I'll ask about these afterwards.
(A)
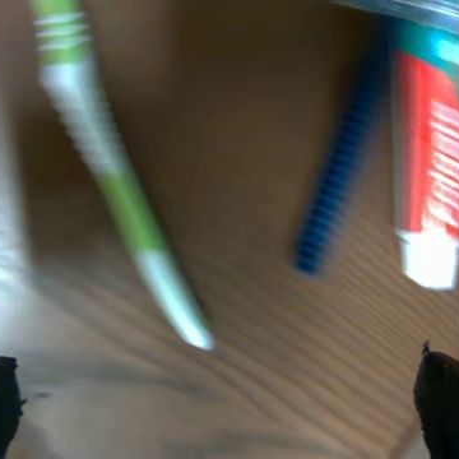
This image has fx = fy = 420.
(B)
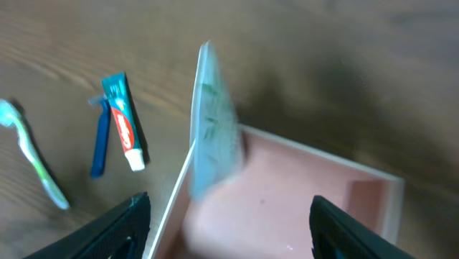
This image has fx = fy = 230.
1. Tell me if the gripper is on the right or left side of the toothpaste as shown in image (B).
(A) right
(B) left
(A)
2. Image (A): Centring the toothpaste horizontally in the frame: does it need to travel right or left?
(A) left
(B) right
(A)
